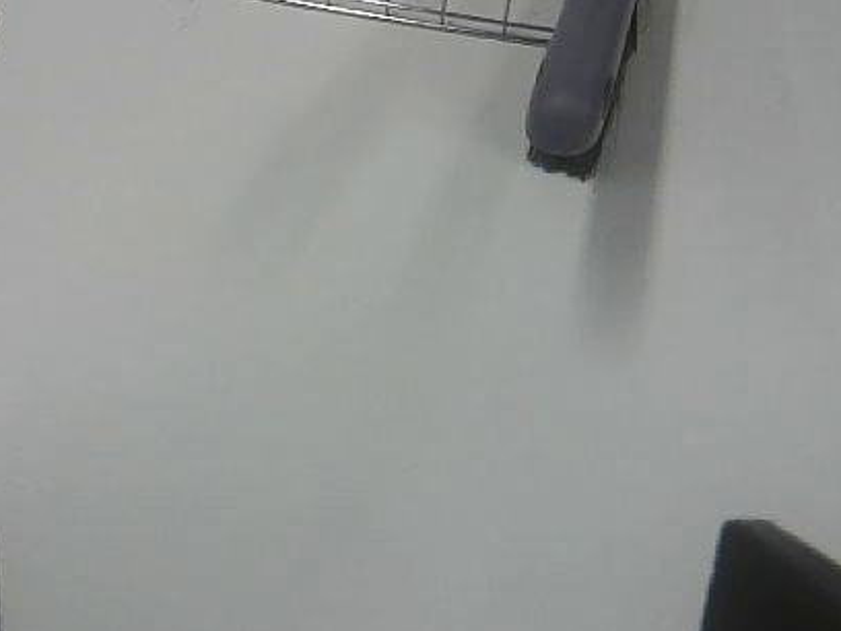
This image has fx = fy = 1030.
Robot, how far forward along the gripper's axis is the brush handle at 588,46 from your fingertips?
Around 321 mm to go.
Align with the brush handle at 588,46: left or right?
I'd say right.
